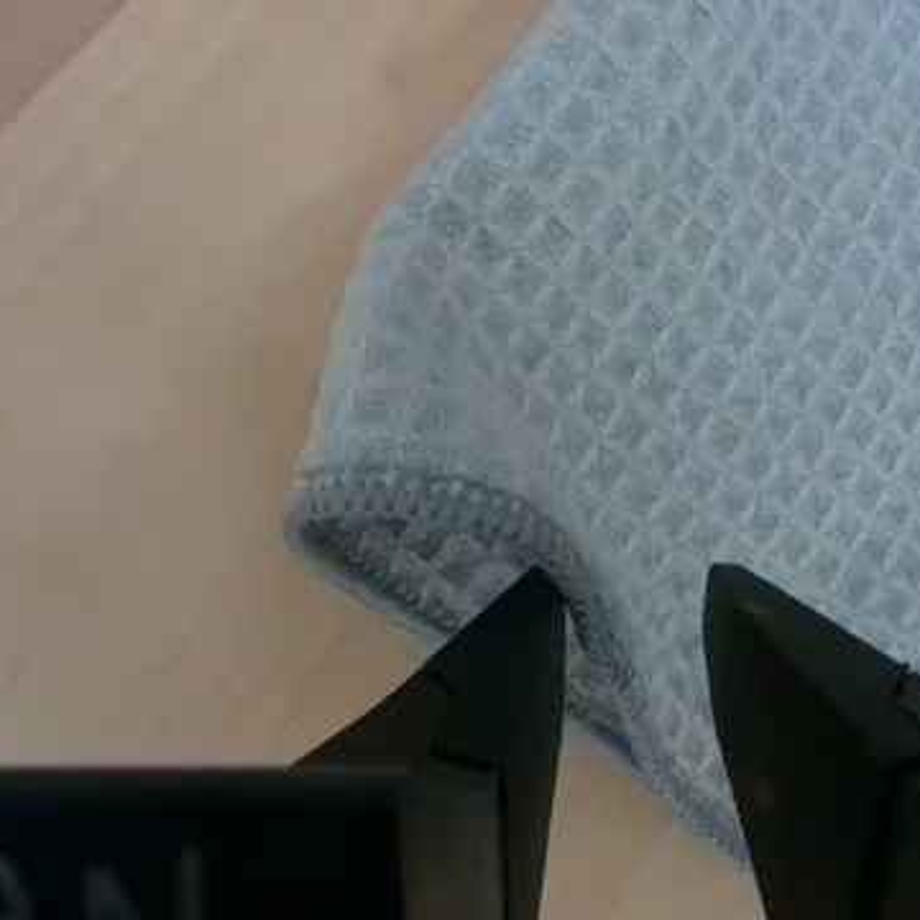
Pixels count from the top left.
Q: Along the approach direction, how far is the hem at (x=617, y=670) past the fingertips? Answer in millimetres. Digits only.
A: 10
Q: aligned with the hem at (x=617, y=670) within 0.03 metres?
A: Yes
